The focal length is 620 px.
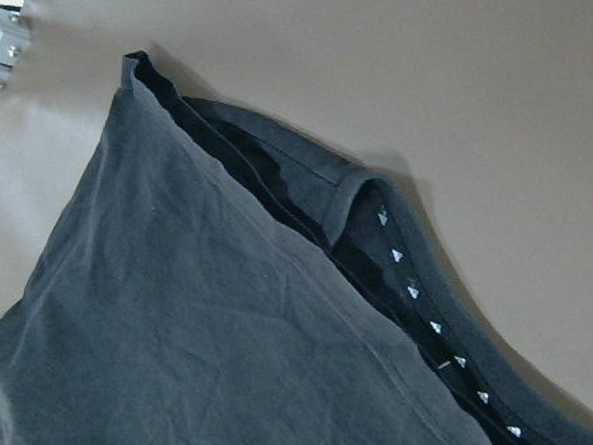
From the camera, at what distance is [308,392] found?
0.329m

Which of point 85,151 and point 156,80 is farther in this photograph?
point 85,151

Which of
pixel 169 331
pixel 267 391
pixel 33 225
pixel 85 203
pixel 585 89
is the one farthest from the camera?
pixel 33 225

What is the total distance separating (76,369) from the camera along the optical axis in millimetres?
447

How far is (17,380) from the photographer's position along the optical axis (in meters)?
0.481

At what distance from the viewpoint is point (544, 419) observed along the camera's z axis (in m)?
0.257

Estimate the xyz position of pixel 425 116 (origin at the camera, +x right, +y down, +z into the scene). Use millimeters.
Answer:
(64, -53, 308)

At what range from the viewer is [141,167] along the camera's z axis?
1.373ft

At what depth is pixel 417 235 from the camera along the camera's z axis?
11.70 inches

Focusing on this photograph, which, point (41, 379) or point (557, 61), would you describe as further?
point (41, 379)

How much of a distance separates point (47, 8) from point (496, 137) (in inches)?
17.86

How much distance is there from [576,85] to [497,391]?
0.138 meters

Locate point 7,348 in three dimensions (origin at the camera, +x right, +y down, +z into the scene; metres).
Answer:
(-0.228, 0.099, 0.488)

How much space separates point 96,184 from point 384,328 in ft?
0.848

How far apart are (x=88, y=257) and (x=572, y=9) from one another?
0.339 m

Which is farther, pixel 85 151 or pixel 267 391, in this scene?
pixel 85 151

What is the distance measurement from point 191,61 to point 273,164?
11.8 cm

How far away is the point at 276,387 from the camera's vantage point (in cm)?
34.3

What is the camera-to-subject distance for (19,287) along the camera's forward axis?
0.525 meters

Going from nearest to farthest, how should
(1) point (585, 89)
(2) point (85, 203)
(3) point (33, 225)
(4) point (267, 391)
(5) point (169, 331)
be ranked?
(1) point (585, 89)
(4) point (267, 391)
(5) point (169, 331)
(2) point (85, 203)
(3) point (33, 225)

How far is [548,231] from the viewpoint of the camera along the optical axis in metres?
0.265

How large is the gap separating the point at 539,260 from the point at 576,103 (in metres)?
0.069

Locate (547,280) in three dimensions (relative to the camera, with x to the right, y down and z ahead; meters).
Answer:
(0.109, 0.025, 0.264)
